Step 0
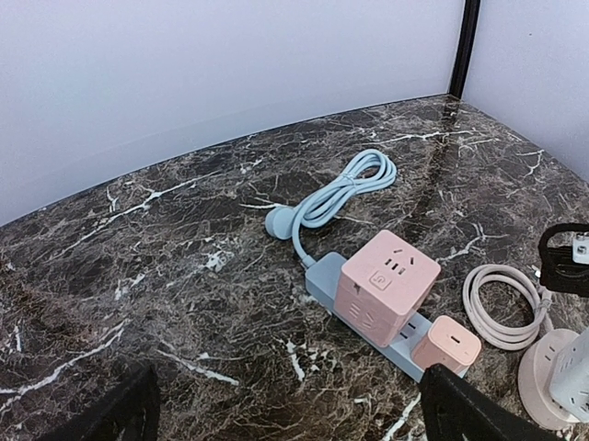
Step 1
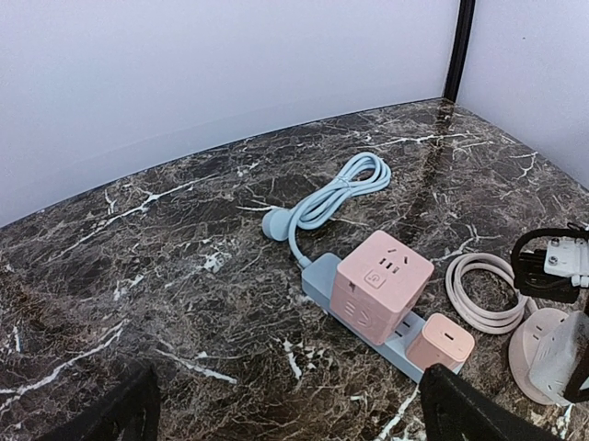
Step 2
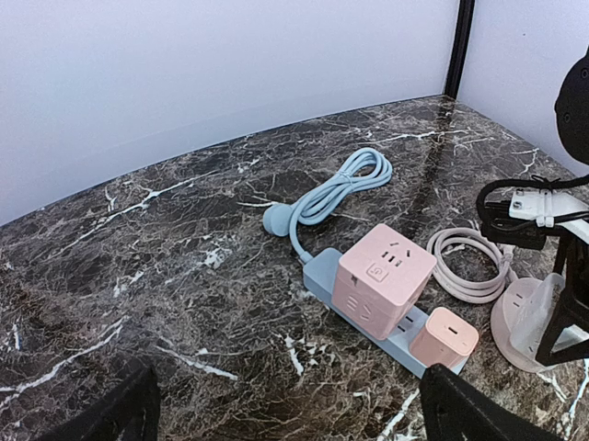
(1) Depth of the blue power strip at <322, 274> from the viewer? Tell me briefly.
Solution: Its depth is about 29.2 cm.
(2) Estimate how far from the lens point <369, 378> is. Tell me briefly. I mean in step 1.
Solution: Close to 24.7 cm.
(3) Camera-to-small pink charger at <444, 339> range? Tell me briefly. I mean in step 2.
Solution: The small pink charger at <444, 339> sits about 19.4 cm away.
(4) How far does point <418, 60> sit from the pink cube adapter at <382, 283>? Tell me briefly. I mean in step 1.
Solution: It comes to 67.3 cm.
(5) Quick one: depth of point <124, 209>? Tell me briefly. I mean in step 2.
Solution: That's 41.2 cm.
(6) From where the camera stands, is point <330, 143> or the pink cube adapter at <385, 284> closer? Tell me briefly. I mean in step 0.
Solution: Closer: the pink cube adapter at <385, 284>
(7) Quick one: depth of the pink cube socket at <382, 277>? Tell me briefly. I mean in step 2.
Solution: 21.5 cm, roughly.
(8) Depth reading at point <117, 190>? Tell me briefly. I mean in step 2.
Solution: 44.4 cm, roughly.
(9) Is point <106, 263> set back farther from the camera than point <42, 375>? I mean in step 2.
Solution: yes
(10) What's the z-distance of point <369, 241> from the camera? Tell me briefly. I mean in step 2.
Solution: Close to 24.2 cm.
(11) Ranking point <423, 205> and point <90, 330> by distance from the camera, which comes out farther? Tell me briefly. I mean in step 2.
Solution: Looks like point <423, 205>.
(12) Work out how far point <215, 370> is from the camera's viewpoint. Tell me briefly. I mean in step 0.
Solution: About 25.3 cm.
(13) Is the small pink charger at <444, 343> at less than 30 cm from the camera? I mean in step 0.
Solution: yes
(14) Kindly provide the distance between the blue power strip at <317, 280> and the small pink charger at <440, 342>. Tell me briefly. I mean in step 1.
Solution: Best guess: 12.9 cm.
